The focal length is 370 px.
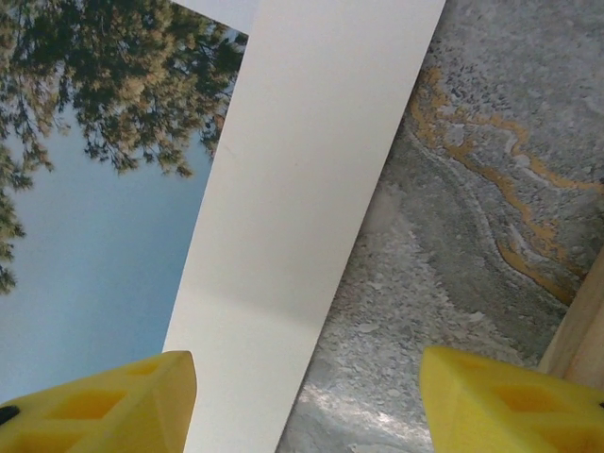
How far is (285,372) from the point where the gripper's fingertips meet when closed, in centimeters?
2.7

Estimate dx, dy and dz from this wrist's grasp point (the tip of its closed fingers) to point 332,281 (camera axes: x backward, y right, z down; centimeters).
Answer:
(-1.5, 0.8, -1.9)

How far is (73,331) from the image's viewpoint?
149 millimetres

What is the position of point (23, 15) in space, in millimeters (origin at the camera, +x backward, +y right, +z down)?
(-140, -107, -81)

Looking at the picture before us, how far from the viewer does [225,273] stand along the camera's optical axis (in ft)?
0.396

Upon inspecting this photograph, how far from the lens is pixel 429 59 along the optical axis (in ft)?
0.307

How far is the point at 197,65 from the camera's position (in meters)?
0.116

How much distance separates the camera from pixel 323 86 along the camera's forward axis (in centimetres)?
10.3

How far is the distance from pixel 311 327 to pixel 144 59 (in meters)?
0.104

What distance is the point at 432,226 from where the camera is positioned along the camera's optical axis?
0.098 meters

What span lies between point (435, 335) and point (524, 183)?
4.5 centimetres

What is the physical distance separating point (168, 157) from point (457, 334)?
10.4cm

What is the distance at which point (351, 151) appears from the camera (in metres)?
0.103

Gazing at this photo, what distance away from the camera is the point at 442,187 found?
0.096 m

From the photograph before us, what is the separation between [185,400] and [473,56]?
0.360ft

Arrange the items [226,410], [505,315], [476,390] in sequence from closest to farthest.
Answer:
[476,390], [505,315], [226,410]

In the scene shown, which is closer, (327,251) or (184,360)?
(184,360)

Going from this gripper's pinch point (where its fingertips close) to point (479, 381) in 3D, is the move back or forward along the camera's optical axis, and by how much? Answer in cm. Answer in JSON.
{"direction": "back", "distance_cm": 2.2}

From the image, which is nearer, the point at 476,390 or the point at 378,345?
the point at 476,390

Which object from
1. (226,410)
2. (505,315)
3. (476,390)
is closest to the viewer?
(476,390)

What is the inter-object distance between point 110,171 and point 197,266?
0.161 ft

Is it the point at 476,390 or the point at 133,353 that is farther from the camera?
the point at 133,353

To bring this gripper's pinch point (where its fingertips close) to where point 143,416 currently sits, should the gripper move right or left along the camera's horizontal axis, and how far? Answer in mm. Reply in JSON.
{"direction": "left", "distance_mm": 30}

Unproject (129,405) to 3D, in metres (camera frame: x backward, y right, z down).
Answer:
(-0.065, -0.031, 0.032)

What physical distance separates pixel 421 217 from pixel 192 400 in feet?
0.250

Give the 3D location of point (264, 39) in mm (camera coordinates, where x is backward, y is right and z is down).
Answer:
(-108, -11, -55)

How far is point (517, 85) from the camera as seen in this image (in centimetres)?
8.8
